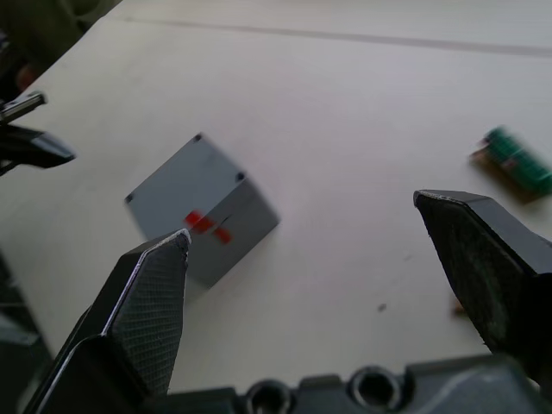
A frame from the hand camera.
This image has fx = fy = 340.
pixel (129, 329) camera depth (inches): 2.5
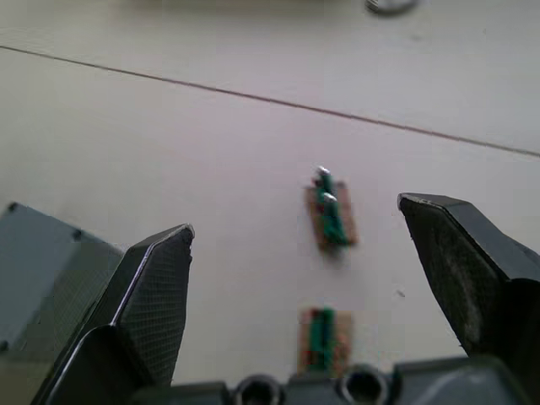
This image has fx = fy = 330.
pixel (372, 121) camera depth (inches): 9.8
